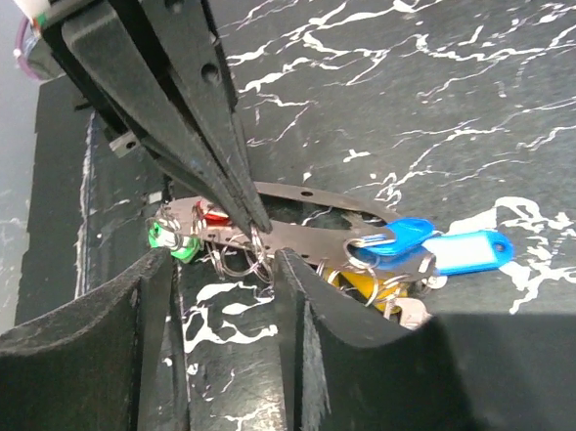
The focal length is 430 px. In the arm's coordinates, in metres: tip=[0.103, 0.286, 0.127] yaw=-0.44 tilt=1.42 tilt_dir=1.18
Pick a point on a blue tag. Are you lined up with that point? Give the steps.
Blue tag: at (478, 250)
Where the gripper would land if it went straight down: (286, 332)
Offset right in the picture ≈ 0.109 m
Offset up in the picture ≈ 0.031 m
Picture right, in the arm's axes = (cos(yaw), sin(yaw)) = (cos(-0.44), sin(-0.44)) = (0.905, -0.426)
Picture up, in the arm's axes = (-sin(yaw), cos(yaw)) = (0.426, 0.905)
Move = offset right × picture right + offset up × picture up = 0.109 × (0.905, -0.426) + 0.031 × (0.426, 0.905) = (0.112, -0.018) m
Target = tip + move = (0.103, 0.286) + (0.112, -0.018) = (0.215, 0.268) m
Distance to move = √(0.112² + (-0.018)²) = 0.113 m
Lined up (within 0.02 m)? 0.113 ≥ 0.02, so no
